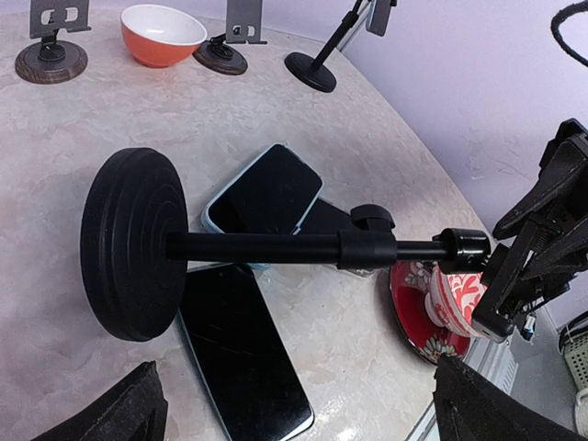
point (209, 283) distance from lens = 24.0 cm
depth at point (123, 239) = 13.1 cm
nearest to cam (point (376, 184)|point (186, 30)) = point (186, 30)
